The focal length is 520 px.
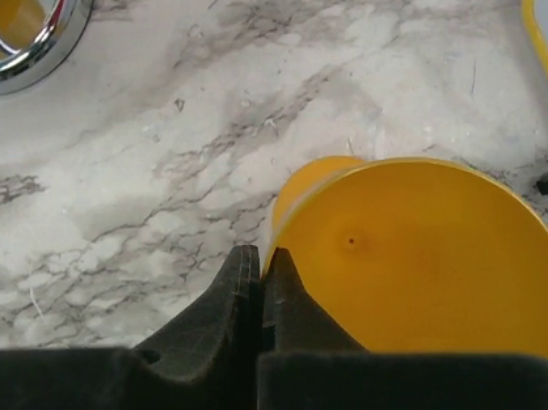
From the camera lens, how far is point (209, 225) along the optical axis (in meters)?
0.321

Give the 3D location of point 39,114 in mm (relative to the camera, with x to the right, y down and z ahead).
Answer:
(-150, -58, 330)

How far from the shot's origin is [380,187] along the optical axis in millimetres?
172

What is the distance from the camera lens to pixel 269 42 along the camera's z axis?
31.1 cm

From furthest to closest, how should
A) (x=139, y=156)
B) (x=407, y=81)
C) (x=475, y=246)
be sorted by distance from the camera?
1. (x=139, y=156)
2. (x=407, y=81)
3. (x=475, y=246)

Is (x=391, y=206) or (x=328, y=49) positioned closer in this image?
(x=391, y=206)

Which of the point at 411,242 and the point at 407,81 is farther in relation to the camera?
the point at 407,81

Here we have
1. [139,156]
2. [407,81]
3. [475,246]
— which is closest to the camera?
[475,246]

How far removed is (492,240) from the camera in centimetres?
16.3

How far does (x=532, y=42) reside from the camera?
271 mm

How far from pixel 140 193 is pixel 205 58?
0.306ft

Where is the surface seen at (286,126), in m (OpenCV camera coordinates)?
(0.008, -0.048, 0.312)

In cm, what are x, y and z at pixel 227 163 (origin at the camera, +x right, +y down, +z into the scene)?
(-2.9, -2.6, 31.8)

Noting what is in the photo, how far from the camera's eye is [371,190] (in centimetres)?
17.4

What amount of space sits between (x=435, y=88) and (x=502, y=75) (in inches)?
1.54

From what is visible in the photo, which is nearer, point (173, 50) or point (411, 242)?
point (411, 242)

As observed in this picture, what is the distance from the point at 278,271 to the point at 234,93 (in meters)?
0.214

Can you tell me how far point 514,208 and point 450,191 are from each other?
2.0 cm

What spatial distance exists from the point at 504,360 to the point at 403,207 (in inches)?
5.74

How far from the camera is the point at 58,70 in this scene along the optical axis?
32.7 centimetres

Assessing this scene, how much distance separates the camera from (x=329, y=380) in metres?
0.032

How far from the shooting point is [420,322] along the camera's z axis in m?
0.177

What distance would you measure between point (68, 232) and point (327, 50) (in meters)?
0.199
